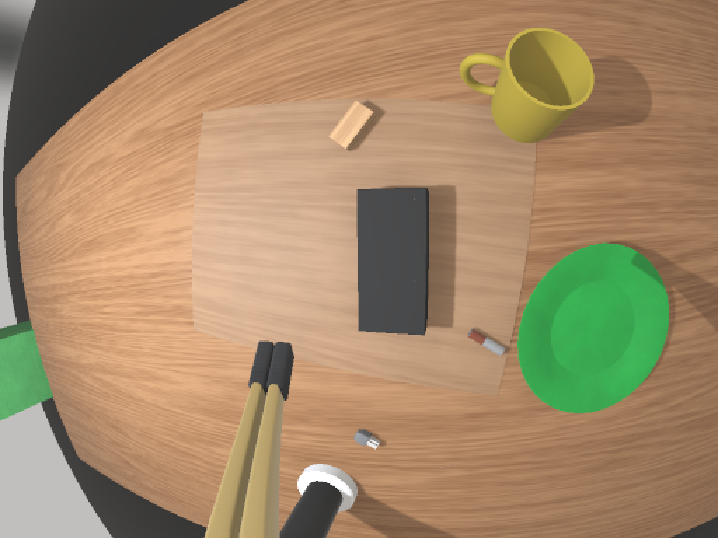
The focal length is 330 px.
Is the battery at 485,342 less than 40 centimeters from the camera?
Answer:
yes
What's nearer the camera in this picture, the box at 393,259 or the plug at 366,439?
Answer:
the box
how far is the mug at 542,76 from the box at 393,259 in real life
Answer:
approximately 24.7 centimeters
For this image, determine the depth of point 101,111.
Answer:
approximately 47.4 centimeters
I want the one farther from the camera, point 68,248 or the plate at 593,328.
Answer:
point 68,248
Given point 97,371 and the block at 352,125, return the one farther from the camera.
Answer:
point 97,371
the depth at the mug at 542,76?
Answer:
approximately 26.1 centimeters
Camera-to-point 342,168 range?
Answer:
approximately 36.2 centimeters
